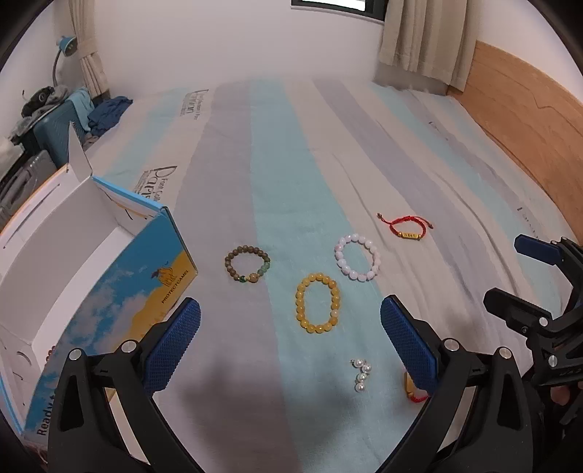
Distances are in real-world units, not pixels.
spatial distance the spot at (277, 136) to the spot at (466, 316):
587 millimetres
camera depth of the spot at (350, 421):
175 millimetres
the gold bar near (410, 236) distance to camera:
332 millimetres
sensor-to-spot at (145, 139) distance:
579 millimetres
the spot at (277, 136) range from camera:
560 millimetres
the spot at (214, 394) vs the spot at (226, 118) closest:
The spot at (214, 394)
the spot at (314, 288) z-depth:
280 millimetres
